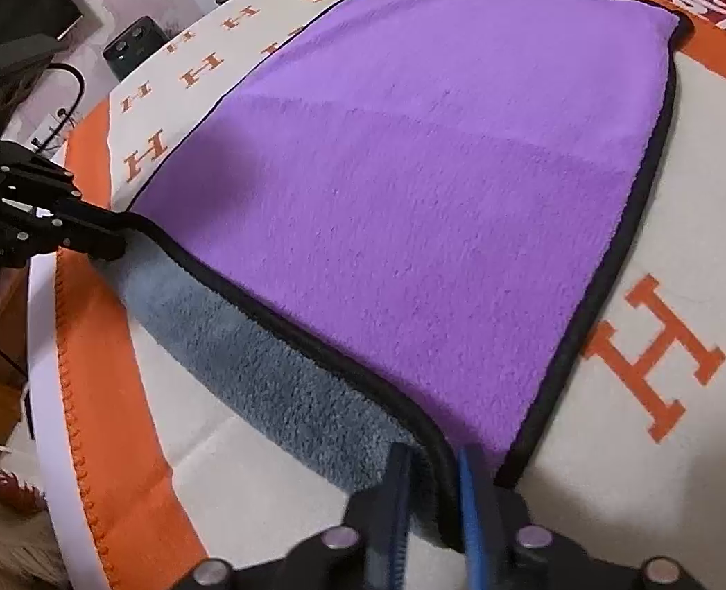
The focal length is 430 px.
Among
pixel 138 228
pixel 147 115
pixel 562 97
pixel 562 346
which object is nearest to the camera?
pixel 562 346

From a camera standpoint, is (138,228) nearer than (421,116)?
No

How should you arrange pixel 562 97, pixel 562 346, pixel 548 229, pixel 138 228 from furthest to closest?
pixel 138 228, pixel 562 97, pixel 548 229, pixel 562 346

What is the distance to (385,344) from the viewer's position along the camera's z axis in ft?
0.51

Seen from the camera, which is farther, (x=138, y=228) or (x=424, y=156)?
(x=138, y=228)

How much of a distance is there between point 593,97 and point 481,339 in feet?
0.46

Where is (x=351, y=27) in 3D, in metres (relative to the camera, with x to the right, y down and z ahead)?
(-0.017, -0.207, 0.281)

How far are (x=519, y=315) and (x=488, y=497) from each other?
77 millimetres

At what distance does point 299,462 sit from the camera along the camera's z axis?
0.15 meters

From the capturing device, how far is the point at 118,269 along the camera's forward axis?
23.2 centimetres

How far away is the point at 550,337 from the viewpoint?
0.13 metres

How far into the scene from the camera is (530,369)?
132mm

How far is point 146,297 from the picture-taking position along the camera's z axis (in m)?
0.21

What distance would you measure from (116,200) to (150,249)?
12.0cm

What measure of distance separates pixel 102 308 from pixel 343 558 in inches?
9.61

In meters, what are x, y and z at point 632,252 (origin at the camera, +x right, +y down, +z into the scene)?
(0.103, -0.019, 0.140)

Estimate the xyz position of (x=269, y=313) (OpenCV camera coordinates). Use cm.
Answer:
(-3.6, 0.7, 16.0)

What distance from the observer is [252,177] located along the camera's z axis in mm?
227

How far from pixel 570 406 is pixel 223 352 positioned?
13.1cm

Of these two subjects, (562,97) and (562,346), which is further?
(562,97)

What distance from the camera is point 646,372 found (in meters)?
0.12

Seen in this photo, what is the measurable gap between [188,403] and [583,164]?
0.20 metres

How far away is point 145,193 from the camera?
270 millimetres
